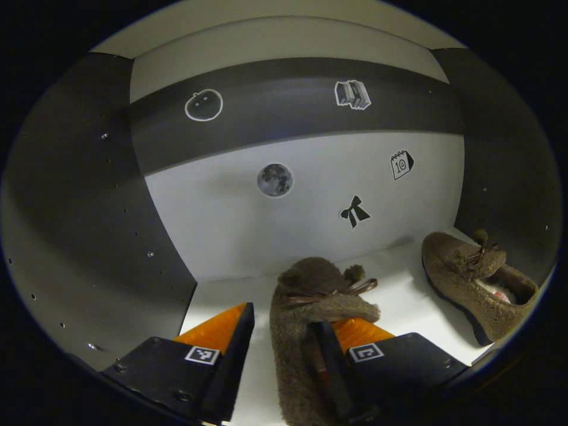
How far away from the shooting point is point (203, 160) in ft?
0.608

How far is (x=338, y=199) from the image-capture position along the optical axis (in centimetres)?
21.8

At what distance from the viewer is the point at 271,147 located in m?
0.186

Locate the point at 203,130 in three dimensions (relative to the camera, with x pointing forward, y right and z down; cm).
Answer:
(17.1, -8.4, -10.0)

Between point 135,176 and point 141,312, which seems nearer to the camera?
point 141,312

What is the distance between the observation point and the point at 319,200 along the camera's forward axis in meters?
0.217

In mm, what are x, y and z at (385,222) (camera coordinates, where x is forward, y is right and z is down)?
(238, 142, 14)

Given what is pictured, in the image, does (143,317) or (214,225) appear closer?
(143,317)

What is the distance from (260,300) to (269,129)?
0.773 feet

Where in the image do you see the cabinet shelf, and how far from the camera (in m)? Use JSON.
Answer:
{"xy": [404, 302], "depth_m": 0.172}

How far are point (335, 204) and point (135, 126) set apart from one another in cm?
27.3

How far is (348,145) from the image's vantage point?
19.0 cm

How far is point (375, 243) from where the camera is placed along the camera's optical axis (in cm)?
25.2

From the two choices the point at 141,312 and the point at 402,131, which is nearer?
the point at 141,312

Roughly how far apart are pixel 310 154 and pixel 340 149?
3.4 centimetres

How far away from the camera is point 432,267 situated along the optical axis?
0.175 m

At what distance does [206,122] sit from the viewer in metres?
0.167

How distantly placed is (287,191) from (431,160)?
0.702 ft
